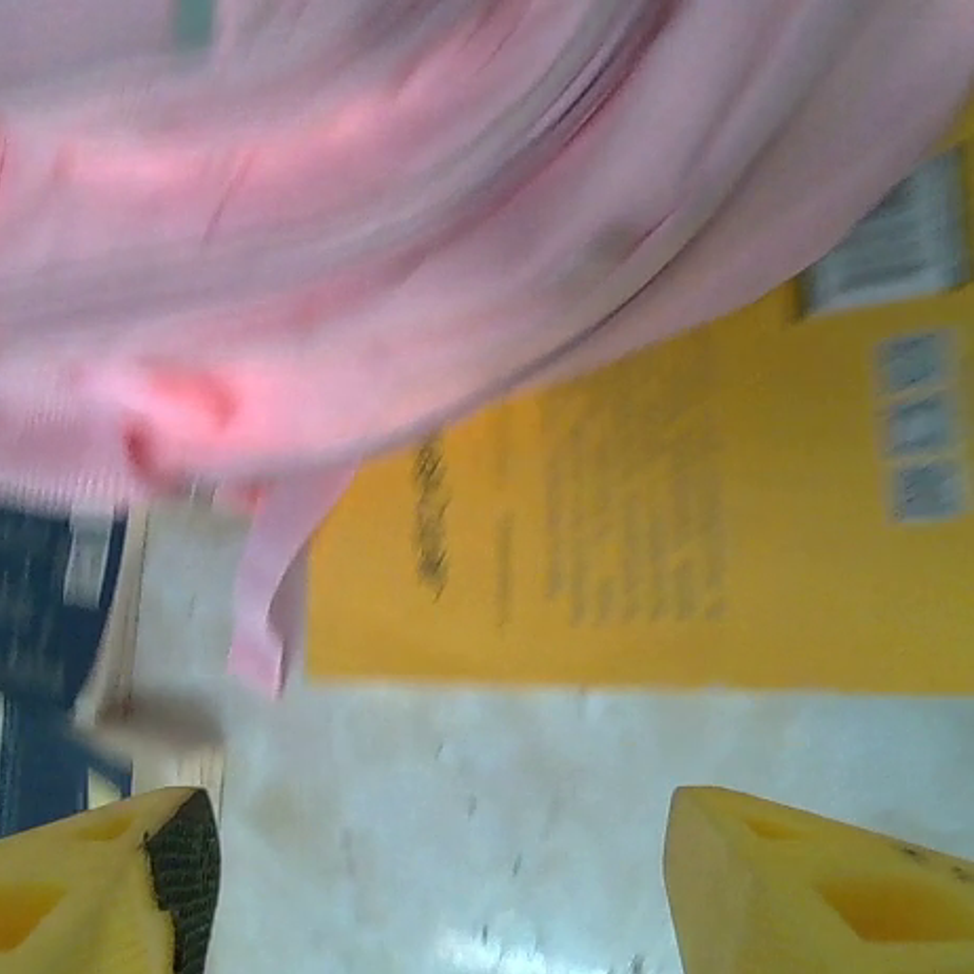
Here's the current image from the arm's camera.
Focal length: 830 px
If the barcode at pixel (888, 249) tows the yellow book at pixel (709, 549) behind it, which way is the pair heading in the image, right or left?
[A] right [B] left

[A]

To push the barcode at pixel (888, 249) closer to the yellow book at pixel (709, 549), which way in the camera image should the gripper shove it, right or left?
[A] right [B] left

[B]

